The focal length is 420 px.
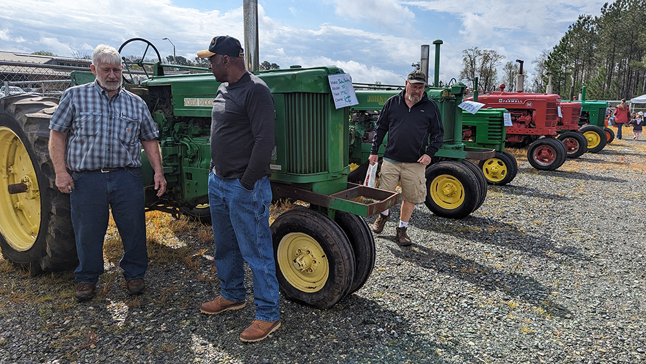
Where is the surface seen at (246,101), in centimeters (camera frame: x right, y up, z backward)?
(-42, 44, -230)

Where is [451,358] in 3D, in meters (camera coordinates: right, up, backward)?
(0.73, -1.00, -2.40)

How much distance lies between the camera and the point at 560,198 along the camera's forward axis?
6.58m

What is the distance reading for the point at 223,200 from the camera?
2.55 meters

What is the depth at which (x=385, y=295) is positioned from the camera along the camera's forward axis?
3.16 meters

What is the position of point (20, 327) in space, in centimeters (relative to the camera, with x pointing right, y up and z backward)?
(-188, -90, -262)

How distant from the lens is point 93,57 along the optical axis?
8.96ft

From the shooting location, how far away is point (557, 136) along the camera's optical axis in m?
11.3

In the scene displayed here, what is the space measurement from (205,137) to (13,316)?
5.93ft

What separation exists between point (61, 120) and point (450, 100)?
5.13 m

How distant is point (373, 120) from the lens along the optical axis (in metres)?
6.82

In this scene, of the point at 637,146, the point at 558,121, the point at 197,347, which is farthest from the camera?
the point at 637,146

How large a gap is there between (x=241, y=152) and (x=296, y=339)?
1160 millimetres

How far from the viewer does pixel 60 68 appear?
595 centimetres

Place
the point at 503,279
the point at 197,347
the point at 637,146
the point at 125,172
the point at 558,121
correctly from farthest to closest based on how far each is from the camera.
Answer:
1. the point at 637,146
2. the point at 558,121
3. the point at 503,279
4. the point at 125,172
5. the point at 197,347

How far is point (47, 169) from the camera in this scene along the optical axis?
117 inches

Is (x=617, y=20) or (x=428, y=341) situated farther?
(x=617, y=20)

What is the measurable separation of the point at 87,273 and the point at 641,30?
48.5 metres

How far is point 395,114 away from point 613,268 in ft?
7.88

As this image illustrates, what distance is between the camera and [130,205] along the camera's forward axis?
2.94 meters

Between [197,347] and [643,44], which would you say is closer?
[197,347]

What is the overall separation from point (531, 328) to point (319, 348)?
1411mm

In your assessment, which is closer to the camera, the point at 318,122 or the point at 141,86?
the point at 318,122
